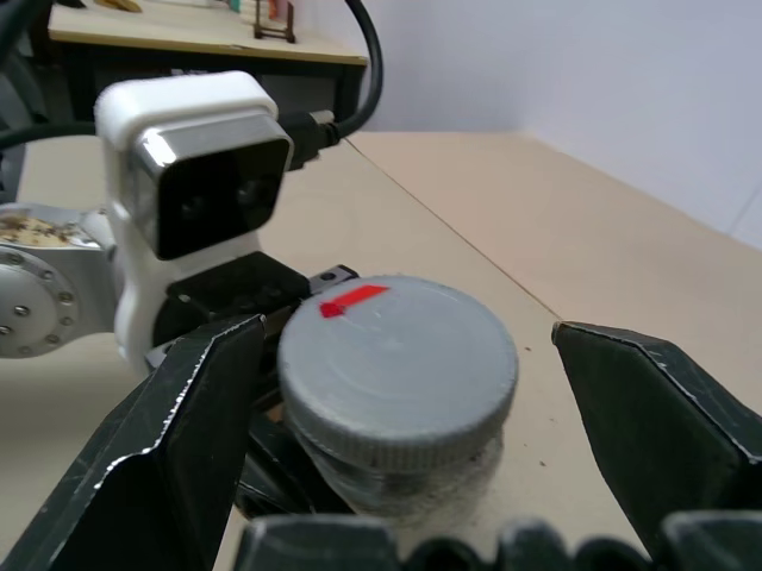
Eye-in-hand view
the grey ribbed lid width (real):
47 millimetres
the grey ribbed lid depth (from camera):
95 millimetres
